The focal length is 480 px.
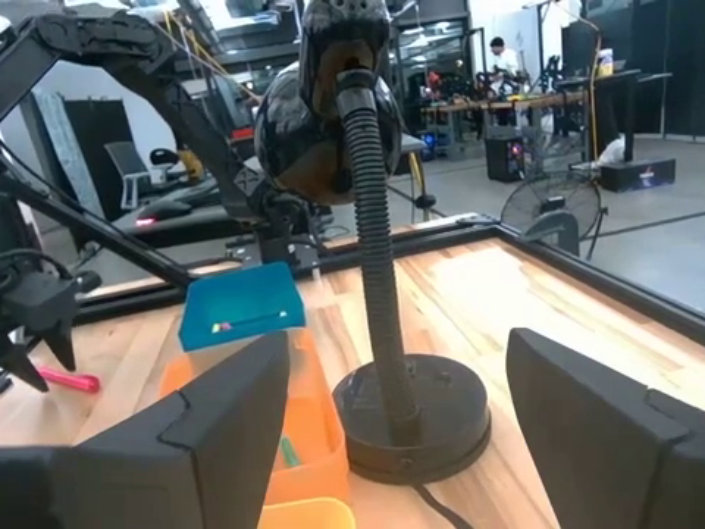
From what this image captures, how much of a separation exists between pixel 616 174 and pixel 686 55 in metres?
1.431

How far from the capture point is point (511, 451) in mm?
342

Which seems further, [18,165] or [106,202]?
[106,202]

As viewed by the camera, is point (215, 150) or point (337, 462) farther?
point (215, 150)

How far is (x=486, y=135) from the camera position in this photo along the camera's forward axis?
4.695 meters

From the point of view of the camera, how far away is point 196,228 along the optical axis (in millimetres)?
1082

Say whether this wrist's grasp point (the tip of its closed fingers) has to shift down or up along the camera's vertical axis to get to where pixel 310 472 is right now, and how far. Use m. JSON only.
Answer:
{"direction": "down", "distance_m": 0.095}

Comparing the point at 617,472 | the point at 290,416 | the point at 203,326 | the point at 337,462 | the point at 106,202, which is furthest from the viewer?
the point at 106,202

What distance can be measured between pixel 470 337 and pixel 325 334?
0.561ft

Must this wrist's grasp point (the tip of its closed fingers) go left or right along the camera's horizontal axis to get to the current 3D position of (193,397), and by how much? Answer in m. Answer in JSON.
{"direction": "left", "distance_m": 0.035}

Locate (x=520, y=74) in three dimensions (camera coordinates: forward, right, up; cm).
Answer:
(458.8, 163.0, 184.0)

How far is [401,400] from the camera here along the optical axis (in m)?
0.330

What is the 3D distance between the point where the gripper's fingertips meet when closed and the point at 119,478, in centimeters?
7.4

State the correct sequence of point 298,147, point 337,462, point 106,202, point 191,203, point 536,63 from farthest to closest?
point 106,202 → point 536,63 → point 191,203 → point 298,147 → point 337,462

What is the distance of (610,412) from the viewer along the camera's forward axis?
69 mm

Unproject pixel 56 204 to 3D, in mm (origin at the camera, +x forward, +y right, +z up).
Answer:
(694, -432, 87)

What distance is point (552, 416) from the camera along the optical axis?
8.5 cm

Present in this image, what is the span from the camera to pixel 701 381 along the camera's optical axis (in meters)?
0.383

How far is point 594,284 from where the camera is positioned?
1.896 feet

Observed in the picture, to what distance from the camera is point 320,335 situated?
1.865ft

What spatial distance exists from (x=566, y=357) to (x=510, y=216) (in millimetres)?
2876

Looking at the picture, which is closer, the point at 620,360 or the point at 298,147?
the point at 298,147

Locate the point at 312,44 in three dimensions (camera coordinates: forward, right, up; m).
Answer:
(0.297, -0.025, 0.137)

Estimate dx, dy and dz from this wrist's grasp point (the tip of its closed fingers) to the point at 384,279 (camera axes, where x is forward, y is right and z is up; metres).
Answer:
(0.189, 0.008, 0.010)

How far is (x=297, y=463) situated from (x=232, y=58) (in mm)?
4386

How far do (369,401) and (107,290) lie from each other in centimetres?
62.1

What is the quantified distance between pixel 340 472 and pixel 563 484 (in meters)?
0.211
